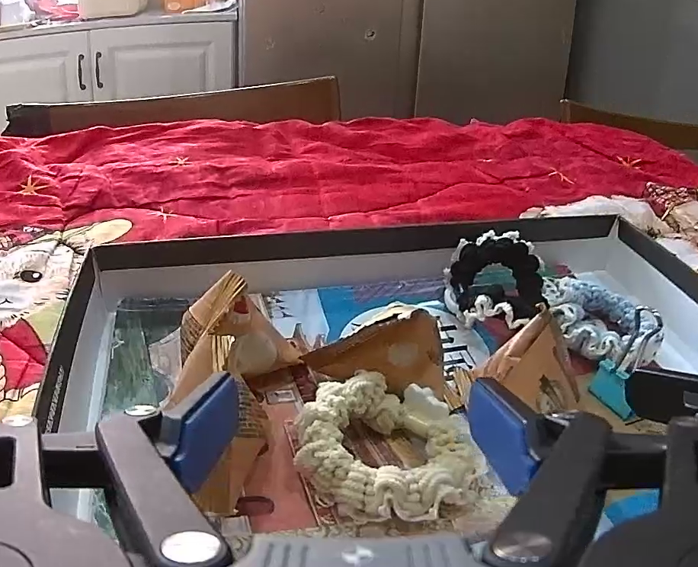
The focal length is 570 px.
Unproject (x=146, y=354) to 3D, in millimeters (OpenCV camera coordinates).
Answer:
(-93, 33, 249)

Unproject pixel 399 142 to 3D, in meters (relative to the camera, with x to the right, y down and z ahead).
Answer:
(0.050, -0.139, 0.546)

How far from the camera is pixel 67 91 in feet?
5.028

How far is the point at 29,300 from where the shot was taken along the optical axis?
0.288m

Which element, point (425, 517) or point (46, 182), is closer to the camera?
point (425, 517)

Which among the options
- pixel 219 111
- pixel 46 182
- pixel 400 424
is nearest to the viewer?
pixel 400 424

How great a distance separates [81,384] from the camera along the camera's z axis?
21.7cm

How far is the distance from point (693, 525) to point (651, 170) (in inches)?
22.56

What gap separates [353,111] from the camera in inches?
55.20

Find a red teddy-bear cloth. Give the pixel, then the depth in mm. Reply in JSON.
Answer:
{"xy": [245, 175], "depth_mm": 445}

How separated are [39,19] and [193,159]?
1524 millimetres

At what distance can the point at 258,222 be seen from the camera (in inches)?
15.18

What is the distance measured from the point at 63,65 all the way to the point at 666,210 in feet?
5.490

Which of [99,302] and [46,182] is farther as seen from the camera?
[46,182]

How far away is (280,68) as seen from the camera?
131.5cm

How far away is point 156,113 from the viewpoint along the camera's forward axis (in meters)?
0.716

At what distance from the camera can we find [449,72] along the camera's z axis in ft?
4.597

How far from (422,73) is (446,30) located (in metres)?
0.133
